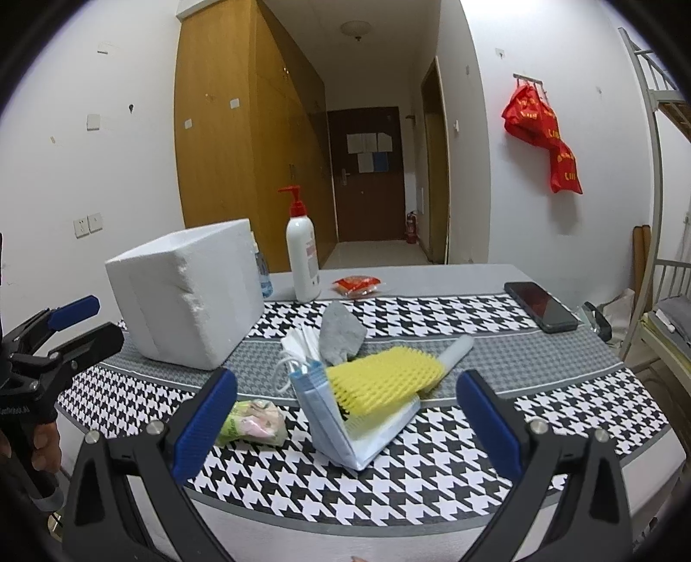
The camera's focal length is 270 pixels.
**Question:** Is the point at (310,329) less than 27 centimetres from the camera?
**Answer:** No.

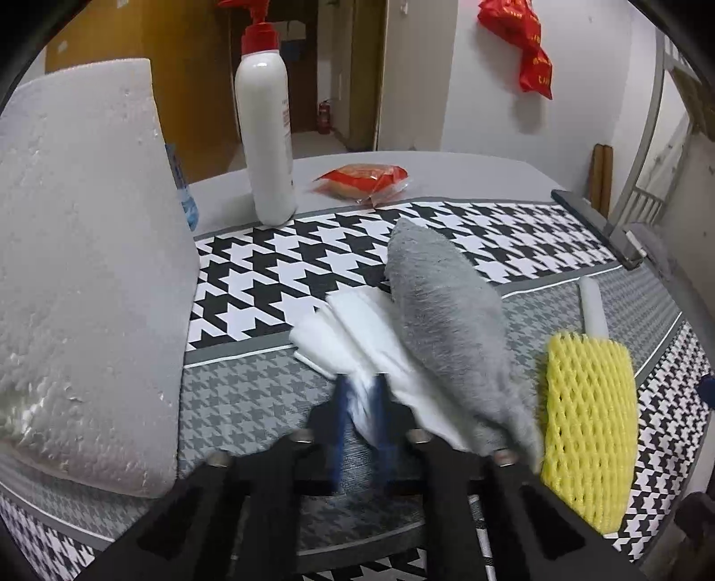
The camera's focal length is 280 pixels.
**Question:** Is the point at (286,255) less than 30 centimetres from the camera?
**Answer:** Yes.

